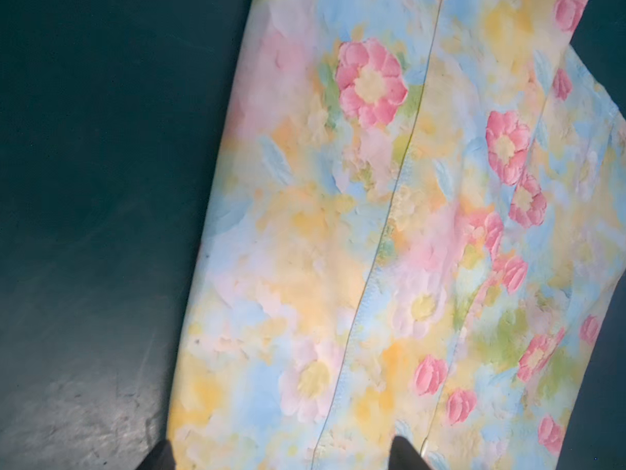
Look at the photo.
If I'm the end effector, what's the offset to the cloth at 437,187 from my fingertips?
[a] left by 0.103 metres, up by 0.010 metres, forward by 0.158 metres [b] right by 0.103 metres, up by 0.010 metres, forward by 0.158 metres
[b] right by 0.103 metres, up by 0.010 metres, forward by 0.158 metres
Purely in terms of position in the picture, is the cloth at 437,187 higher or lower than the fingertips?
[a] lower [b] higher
[b] higher
